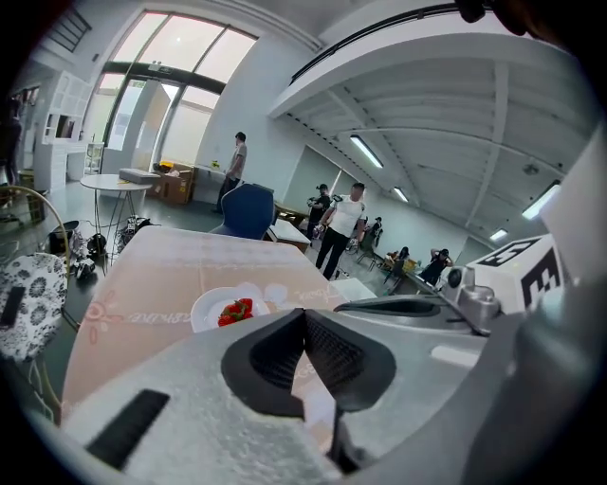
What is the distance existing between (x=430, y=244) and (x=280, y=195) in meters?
4.984

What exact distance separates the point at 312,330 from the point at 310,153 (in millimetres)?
4237

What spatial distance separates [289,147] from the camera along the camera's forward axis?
3.245m

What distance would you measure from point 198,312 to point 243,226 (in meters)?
0.967

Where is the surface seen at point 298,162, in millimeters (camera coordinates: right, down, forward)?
(-138, -2040, 3526)

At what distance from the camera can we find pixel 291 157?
11.157 ft

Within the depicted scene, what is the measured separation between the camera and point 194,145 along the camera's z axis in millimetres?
2359

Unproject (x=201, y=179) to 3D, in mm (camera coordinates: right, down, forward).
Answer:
(-2098, -1232, 2458)

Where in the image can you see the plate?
(220, 309)

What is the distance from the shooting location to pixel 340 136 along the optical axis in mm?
3064

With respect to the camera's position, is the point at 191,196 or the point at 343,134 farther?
the point at 343,134

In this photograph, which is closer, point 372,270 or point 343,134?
point 343,134

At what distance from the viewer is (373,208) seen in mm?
5450

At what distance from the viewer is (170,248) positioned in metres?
0.308

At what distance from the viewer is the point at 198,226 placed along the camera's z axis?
71.86 inches

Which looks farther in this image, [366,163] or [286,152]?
[366,163]

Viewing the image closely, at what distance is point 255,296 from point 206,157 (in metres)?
3.422

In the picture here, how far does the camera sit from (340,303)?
1.355ft
